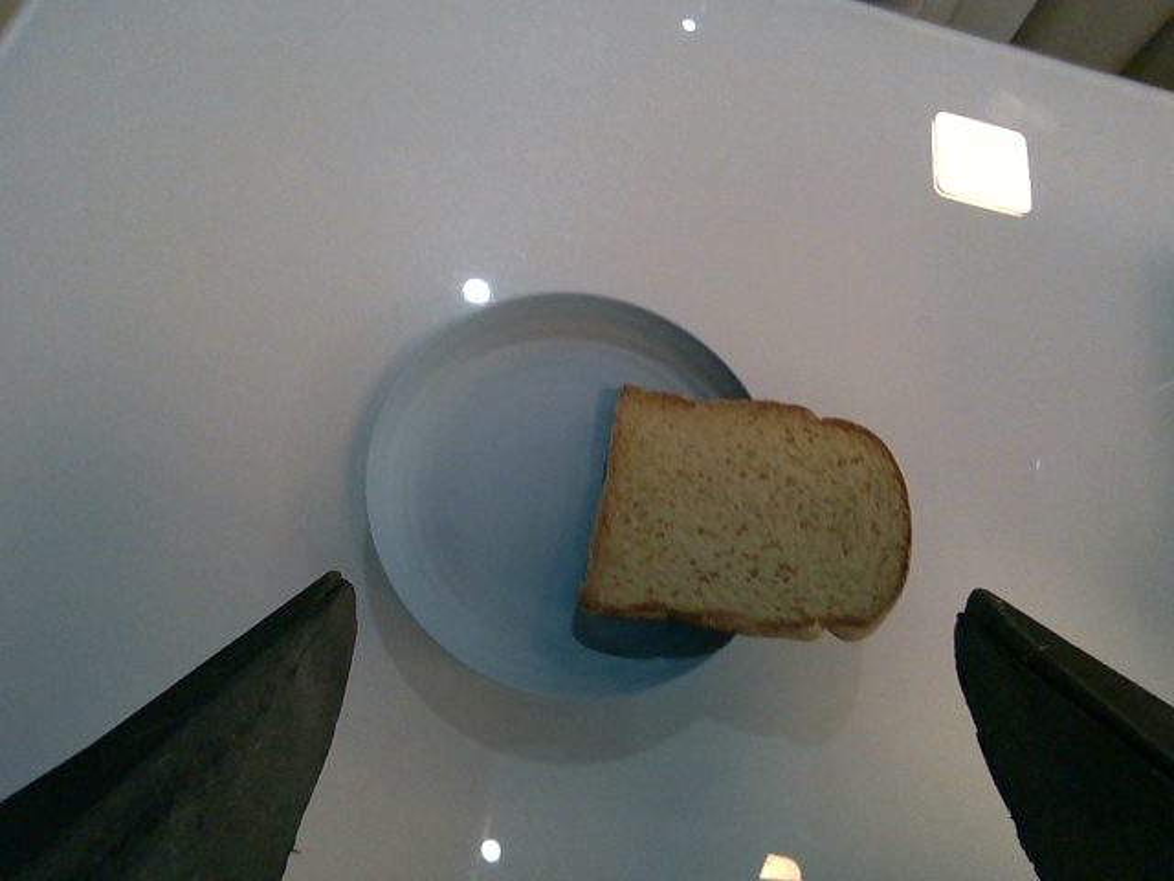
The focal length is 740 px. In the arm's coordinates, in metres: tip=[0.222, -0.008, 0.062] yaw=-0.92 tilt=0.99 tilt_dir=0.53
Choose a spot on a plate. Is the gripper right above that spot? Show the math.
Plate: pixel (487, 457)
Spot straight below the gripper: (485, 742)
Offset right in the image ≈ -0.010 m
Offset up in the image ≈ 0.129 m
Image right, in the arm's axes = (cos(yaw), sin(yaw)) = (cos(-0.92), sin(-0.92)) = (0.606, -0.796)
Image up, in the arm's axes = (-sin(yaw), cos(yaw)) = (0.796, 0.606)
Move = offset right × image right + offset up × image up = -0.010 × (0.606, -0.796) + 0.129 × (0.796, 0.606) = (0.097, 0.086) m
Target = tip + move = (0.222, -0.008) + (0.097, 0.086) = (0.319, 0.078) m
Length of the move = √(0.097² + 0.086²) = 0.130 m
Lined up (within 0.02 m)? 0.130 ≥ 0.02, so no
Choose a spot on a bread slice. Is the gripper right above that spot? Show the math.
Bread slice: pixel (753, 518)
Spot straight below the gripper: (485, 742)
Offset right in the image ≈ 0.108 m
Offset up in the image ≈ 0.095 m
Image right, in the arm's axes = (cos(yaw), sin(yaw)) = (cos(-0.92), sin(-0.92)) = (0.606, -0.796)
Image up, in the arm's axes = (-sin(yaw), cos(yaw)) = (0.796, 0.606)
Move = offset right × image right + offset up × image up = 0.108 × (0.606, -0.796) + 0.095 × (0.796, 0.606) = (0.141, -0.028) m
Target = tip + move = (0.222, -0.008) + (0.141, -0.028) = (0.363, -0.036) m
Length of the move = √(0.141² + (-0.028)²) = 0.144 m
Lined up (within 0.02 m)? 0.144 ≥ 0.02, so no
